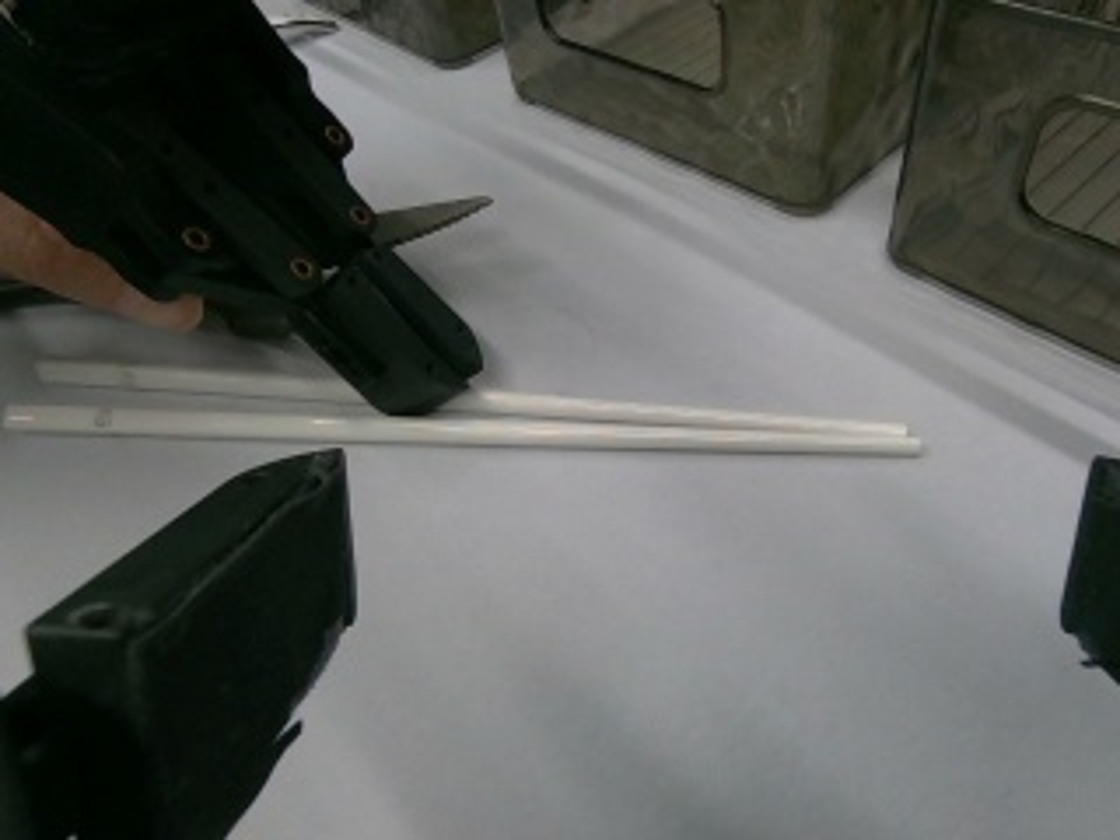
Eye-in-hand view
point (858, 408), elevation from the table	0mm
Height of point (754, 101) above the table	34mm
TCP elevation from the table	58mm
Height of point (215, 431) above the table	0mm
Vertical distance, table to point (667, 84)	30mm
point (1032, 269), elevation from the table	18mm
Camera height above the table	150mm
